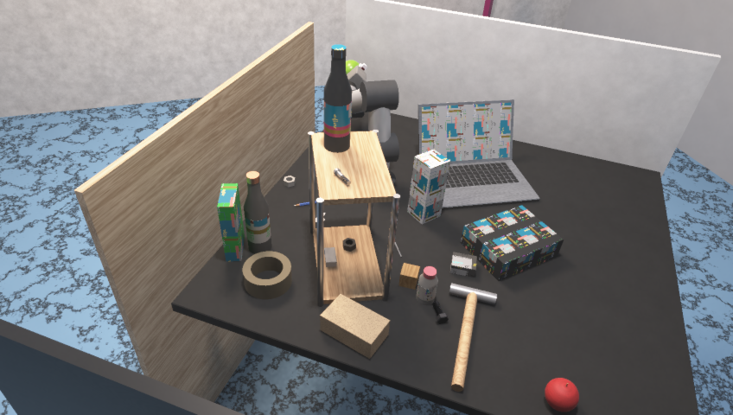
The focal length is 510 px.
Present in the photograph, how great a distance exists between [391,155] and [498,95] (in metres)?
0.537

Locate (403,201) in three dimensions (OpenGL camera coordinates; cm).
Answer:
(11.0, 1.9, -153.8)

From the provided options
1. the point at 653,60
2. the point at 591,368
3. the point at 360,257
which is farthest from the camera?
the point at 653,60

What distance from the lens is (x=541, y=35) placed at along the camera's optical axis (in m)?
1.616

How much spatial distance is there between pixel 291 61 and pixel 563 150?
999mm

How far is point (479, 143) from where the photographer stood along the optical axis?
5.537ft

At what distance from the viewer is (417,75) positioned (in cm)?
183.6

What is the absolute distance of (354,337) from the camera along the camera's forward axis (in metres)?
1.089

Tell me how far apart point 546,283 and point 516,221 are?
7.20 inches

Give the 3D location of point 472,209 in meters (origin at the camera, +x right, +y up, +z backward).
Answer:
(0.313, -0.006, -1.523)

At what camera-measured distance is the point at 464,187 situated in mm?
1589

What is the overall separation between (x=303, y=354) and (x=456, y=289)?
15.47 inches

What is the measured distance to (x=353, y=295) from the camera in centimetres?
121.9

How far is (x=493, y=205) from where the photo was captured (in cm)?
154.1

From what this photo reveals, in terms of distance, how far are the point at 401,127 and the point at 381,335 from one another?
96.3 cm

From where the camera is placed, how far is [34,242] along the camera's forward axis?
98.13 inches

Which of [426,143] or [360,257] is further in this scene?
[426,143]

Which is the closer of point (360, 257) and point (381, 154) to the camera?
point (381, 154)

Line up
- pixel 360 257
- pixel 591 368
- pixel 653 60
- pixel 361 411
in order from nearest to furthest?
1. pixel 591 368
2. pixel 360 257
3. pixel 653 60
4. pixel 361 411

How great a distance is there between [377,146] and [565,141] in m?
0.906

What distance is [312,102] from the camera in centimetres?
205.5

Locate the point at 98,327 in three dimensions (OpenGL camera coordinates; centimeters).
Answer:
(-110.6, -49.5, -212.8)
